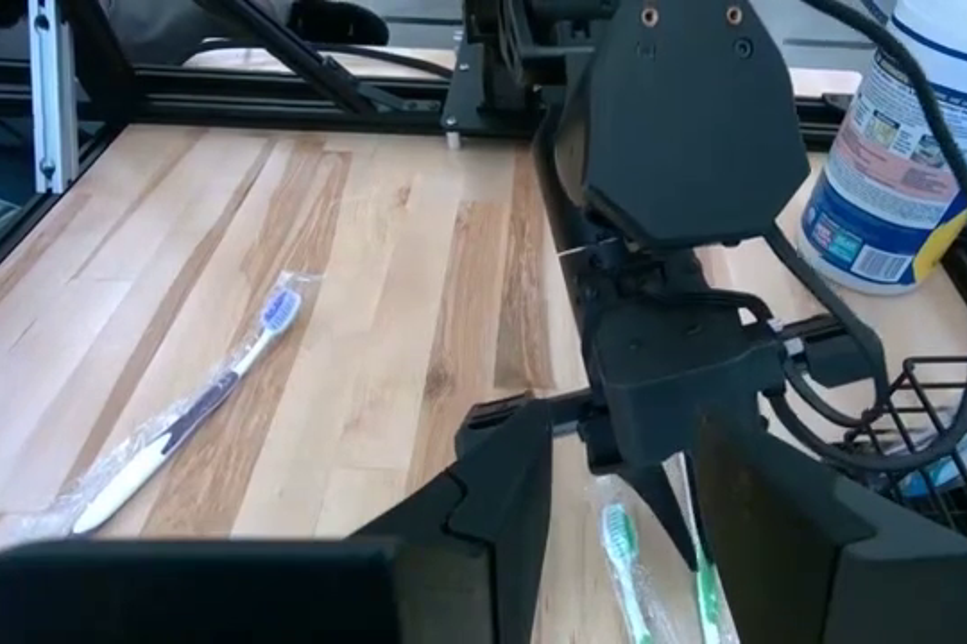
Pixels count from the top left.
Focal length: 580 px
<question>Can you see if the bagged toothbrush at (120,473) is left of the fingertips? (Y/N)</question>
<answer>Y</answer>
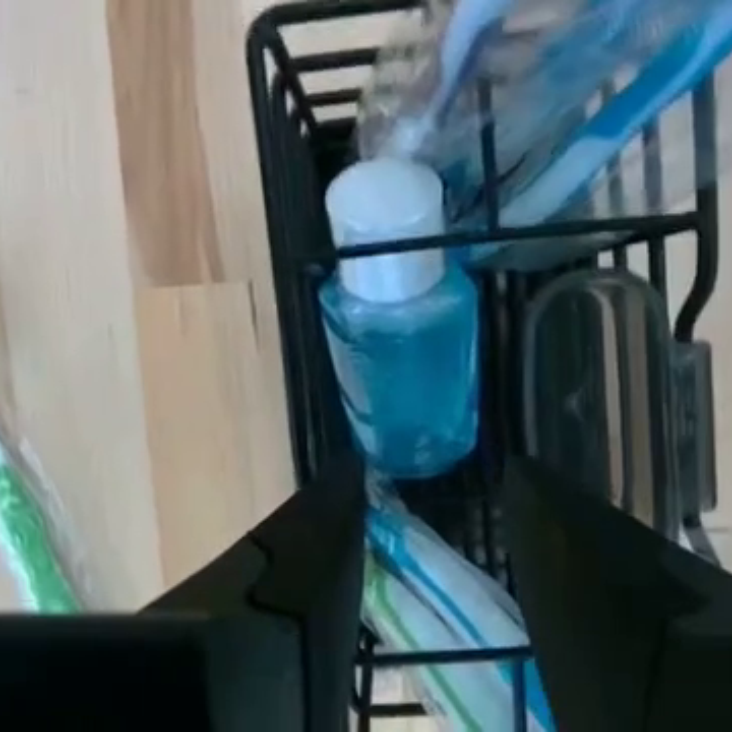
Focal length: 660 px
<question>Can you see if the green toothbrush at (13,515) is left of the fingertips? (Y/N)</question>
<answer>Y</answer>
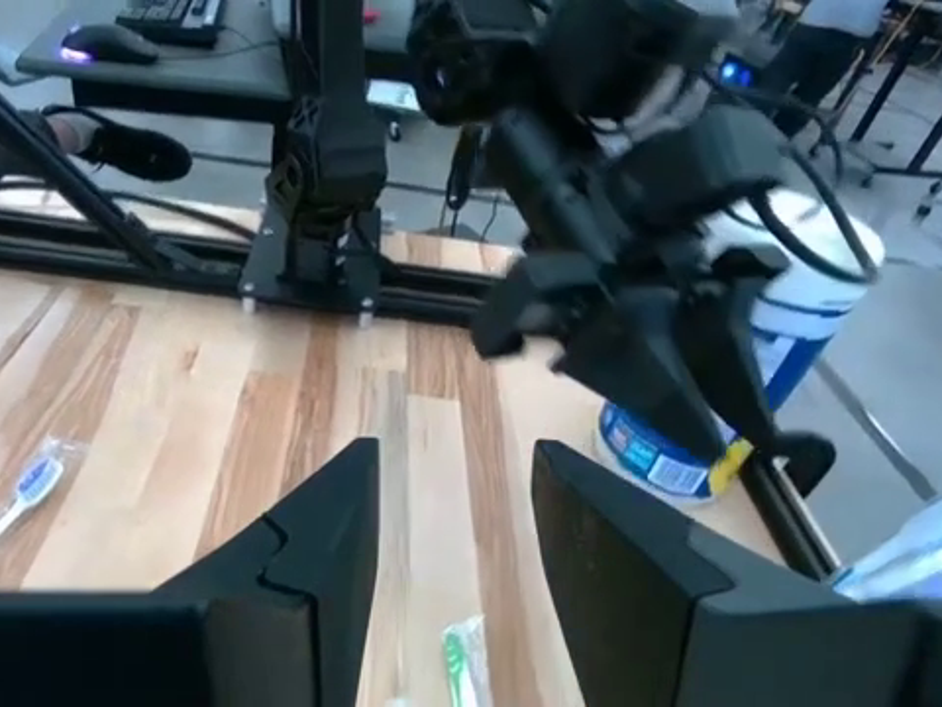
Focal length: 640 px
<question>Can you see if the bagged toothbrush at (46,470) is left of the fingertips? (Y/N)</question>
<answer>Y</answer>
